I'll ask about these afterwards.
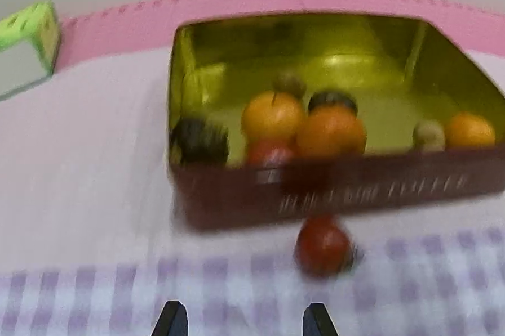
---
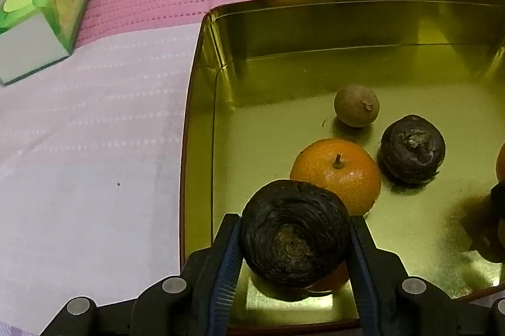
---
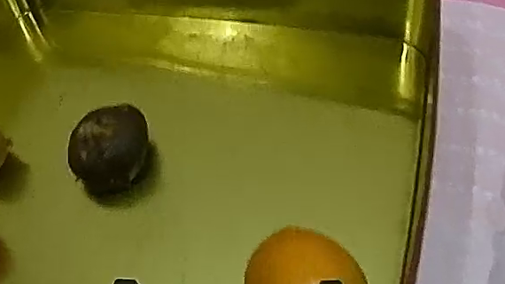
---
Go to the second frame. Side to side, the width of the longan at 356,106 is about 1.0 inches.
